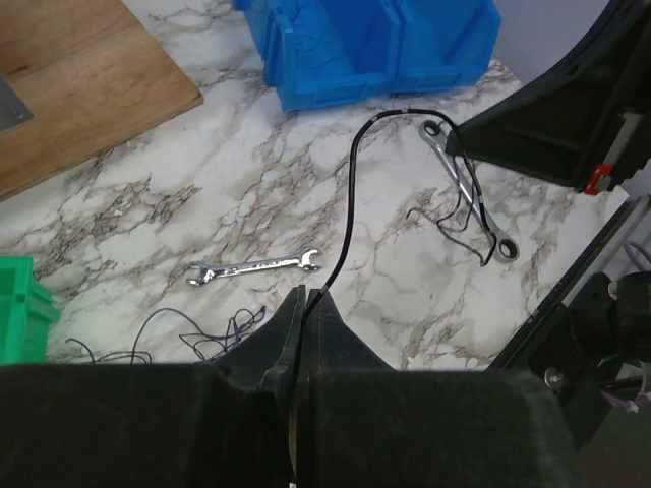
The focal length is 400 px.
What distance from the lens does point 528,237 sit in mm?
560

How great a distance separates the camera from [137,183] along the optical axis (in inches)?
17.32

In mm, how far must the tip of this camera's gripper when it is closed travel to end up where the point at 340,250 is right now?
328

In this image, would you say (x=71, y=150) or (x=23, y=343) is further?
(x=71, y=150)

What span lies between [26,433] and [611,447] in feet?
2.032

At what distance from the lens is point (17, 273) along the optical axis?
1.013ft

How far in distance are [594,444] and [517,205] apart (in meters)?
0.318

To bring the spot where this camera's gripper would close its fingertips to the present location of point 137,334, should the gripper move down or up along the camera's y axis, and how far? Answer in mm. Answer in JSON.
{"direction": "down", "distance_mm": 65}

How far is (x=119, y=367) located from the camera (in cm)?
3.3

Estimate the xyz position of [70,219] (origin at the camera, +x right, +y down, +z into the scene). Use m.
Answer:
(-0.267, -0.031, 0.408)

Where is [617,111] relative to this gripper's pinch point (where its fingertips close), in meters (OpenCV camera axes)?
(0.161, -0.092, 0.061)

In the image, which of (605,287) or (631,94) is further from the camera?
(605,287)

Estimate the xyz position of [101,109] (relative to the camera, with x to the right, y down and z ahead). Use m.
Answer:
(-0.256, -0.158, 0.446)

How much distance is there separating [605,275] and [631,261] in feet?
0.227

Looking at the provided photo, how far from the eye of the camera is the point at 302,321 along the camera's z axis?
10.8 cm

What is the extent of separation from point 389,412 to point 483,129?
0.257m

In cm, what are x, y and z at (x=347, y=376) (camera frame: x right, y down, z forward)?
(0.2, 1.1, 3.3)

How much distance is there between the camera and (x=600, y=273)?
56.5 centimetres

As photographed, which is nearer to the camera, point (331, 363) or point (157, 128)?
point (331, 363)

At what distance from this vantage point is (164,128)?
0.471m

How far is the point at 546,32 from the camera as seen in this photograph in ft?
2.033

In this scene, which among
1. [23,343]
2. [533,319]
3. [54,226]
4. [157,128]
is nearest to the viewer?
[23,343]

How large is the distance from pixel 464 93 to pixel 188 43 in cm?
41.5

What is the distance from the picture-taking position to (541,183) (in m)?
0.604

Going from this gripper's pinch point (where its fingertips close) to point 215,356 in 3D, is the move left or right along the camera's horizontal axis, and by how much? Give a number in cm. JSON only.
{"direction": "left", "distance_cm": 10.7}

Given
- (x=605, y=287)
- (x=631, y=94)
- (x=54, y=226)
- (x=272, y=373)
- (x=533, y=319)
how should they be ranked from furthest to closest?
(x=605, y=287)
(x=533, y=319)
(x=54, y=226)
(x=631, y=94)
(x=272, y=373)

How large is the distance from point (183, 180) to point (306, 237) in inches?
6.11
